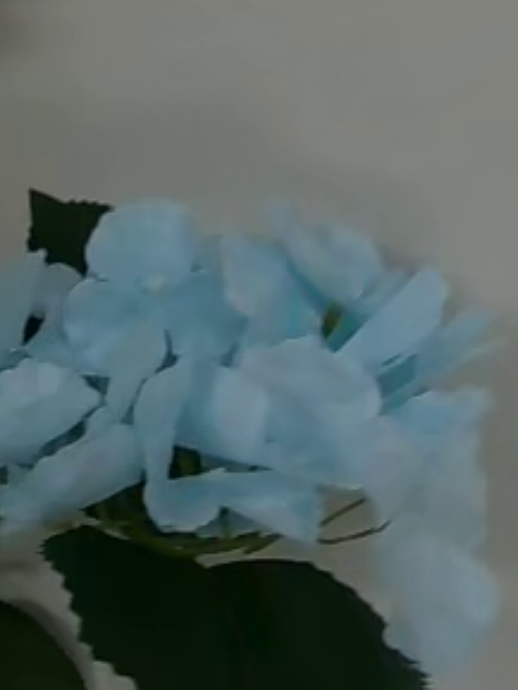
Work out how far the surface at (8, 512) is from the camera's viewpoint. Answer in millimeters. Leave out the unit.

213

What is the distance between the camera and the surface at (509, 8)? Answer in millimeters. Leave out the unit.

252

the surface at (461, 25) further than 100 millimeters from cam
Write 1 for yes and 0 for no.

1

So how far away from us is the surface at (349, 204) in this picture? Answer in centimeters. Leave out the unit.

27.7

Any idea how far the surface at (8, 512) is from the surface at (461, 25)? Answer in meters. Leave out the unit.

0.175

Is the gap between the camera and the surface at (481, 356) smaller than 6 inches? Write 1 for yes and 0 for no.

0

